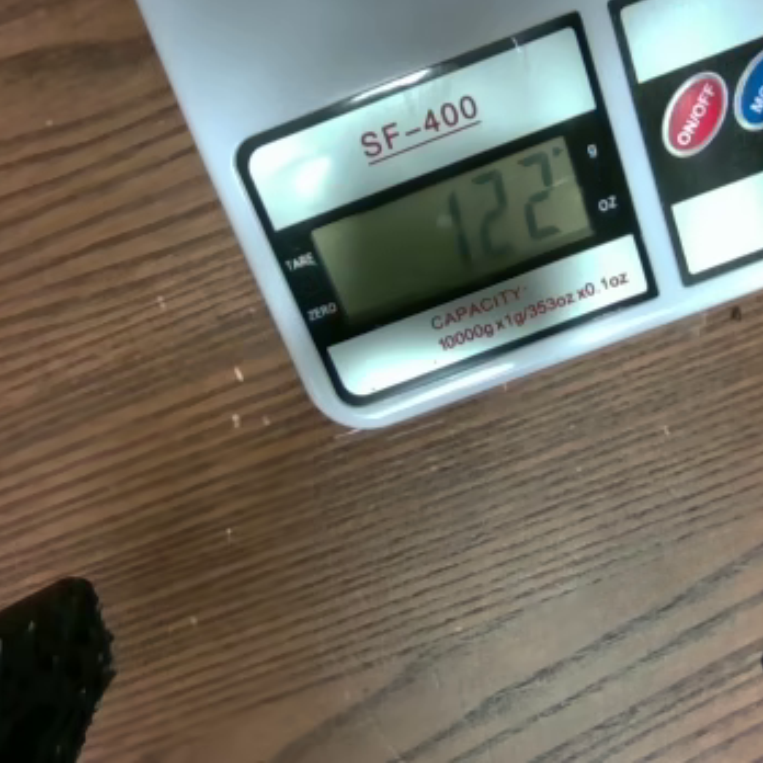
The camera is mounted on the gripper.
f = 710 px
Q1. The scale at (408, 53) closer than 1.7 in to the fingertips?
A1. No

